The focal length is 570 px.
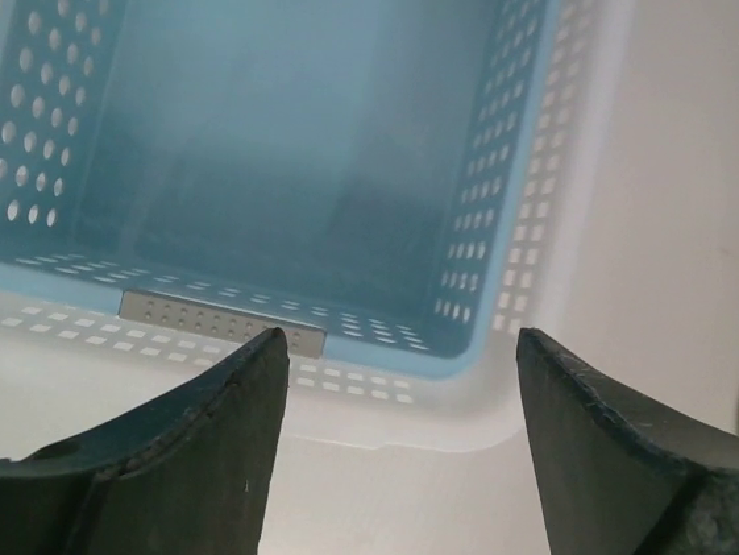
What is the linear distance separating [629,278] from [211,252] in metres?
0.244

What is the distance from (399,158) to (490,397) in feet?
0.488

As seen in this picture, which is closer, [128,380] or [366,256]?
[128,380]

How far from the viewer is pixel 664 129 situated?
1.097 feet

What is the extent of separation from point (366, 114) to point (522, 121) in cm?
10.1

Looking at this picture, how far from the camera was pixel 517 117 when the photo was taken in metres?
0.253

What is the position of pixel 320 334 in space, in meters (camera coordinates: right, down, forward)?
(-0.019, 0.023, 0.229)

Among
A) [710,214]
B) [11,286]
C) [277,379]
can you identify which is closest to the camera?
[277,379]

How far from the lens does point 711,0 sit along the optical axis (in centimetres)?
33.5

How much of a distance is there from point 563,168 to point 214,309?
15.3cm

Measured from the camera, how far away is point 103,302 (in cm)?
21.6

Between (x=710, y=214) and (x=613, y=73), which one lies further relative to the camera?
(x=710, y=214)

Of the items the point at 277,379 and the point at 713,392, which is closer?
the point at 277,379

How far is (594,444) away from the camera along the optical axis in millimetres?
86

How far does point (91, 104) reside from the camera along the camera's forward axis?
288 mm

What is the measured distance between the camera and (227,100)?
1.013ft

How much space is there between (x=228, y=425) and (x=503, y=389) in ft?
0.507

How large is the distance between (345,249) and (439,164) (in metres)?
0.073

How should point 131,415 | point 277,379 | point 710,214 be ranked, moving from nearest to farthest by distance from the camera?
point 131,415 < point 277,379 < point 710,214

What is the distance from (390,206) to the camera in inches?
12.54

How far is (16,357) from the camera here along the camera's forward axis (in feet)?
0.687

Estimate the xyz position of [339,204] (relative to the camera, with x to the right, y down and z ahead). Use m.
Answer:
(-0.016, -0.040, 0.315)

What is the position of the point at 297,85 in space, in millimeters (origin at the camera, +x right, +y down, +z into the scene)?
(-39, -105, 312)
